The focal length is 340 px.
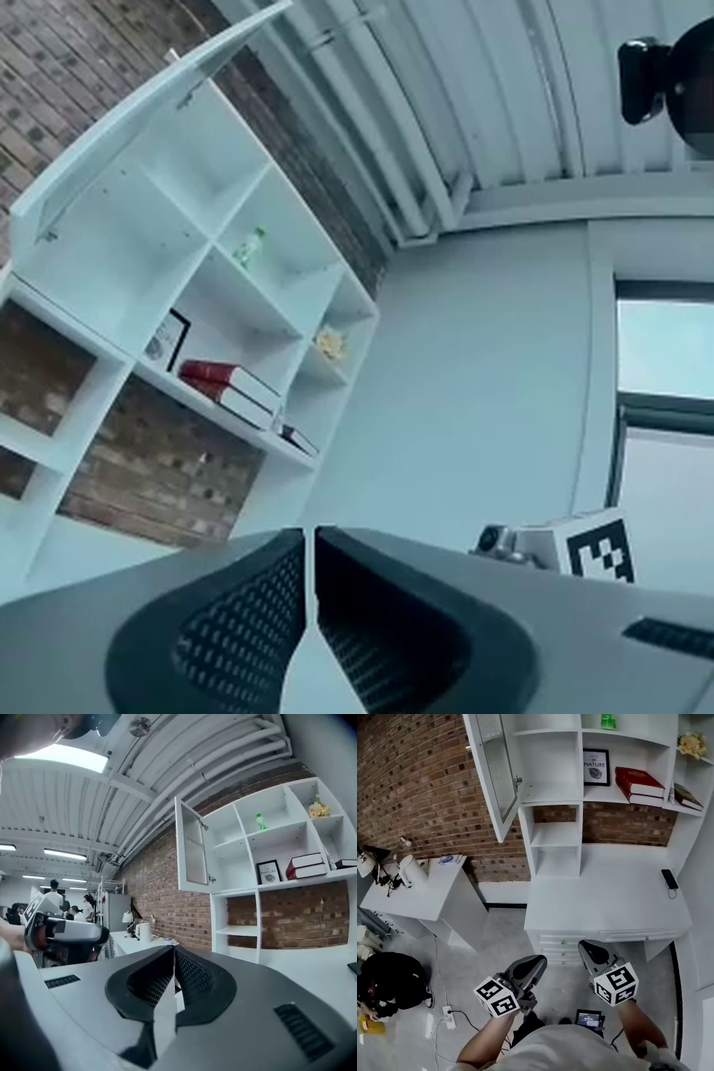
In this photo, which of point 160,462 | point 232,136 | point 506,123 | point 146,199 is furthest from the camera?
point 506,123

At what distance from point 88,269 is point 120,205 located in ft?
0.585

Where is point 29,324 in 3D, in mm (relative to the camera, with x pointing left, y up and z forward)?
(779, 83, 611)

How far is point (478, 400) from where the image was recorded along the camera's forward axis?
4.355ft

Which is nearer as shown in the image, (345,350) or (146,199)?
(146,199)

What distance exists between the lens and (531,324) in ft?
4.592

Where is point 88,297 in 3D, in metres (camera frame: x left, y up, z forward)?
(0.635, 0.149, 0.674)

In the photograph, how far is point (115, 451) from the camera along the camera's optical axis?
811mm

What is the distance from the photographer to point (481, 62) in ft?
4.107

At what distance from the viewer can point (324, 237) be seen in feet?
3.517

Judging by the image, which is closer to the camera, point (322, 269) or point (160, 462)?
point (160, 462)

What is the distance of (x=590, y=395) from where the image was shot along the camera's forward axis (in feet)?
3.761

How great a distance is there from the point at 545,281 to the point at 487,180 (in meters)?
0.688

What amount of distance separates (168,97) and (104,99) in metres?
0.561

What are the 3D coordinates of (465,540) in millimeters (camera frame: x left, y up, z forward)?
(-370, -601, 1068)

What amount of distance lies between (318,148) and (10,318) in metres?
1.425

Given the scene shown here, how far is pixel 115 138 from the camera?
344mm

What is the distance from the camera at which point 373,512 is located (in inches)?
49.10

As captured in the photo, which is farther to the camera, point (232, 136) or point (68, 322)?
point (232, 136)

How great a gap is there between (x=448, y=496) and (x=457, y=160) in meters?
1.648

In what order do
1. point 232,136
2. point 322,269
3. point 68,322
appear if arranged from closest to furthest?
point 68,322 → point 232,136 → point 322,269

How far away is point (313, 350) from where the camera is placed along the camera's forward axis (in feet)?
3.453

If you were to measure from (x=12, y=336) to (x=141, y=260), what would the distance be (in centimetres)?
37.9
